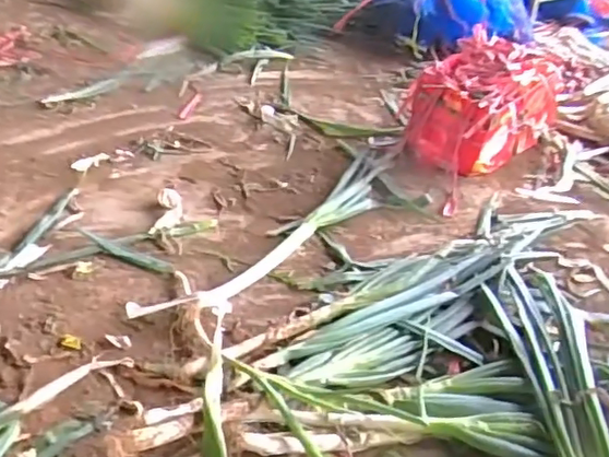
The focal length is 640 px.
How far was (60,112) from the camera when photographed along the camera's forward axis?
1.923 m

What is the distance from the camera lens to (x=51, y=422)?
39.78 inches

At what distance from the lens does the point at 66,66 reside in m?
2.268

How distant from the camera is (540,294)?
127.3cm

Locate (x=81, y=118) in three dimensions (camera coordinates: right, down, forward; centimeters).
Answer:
(-66.8, -32.8, 190.3)

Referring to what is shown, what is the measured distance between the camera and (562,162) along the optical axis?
184.1 centimetres

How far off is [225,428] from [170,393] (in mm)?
173

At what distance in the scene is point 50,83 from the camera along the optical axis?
2115 mm

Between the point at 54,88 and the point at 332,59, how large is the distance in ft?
3.561

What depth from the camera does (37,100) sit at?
1991 mm

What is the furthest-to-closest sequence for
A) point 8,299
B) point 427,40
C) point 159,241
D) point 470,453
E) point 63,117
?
point 427,40
point 63,117
point 159,241
point 8,299
point 470,453

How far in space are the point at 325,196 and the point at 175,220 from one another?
0.395 m

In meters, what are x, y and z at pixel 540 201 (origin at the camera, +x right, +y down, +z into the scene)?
(0.627, -0.071, 1.688)

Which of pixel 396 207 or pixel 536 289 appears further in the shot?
pixel 396 207

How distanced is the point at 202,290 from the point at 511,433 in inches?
24.67

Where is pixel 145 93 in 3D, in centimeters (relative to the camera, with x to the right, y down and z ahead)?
(-53.2, -45.2, 213.2)

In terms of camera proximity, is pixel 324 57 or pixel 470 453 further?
pixel 324 57

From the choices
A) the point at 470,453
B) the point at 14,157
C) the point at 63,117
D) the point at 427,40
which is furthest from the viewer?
the point at 427,40

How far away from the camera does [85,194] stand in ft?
5.139

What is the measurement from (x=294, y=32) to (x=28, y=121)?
1.238 meters

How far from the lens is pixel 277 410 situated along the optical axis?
1.008 m

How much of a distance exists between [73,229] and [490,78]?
3.700 ft

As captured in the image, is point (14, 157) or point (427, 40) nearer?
point (14, 157)
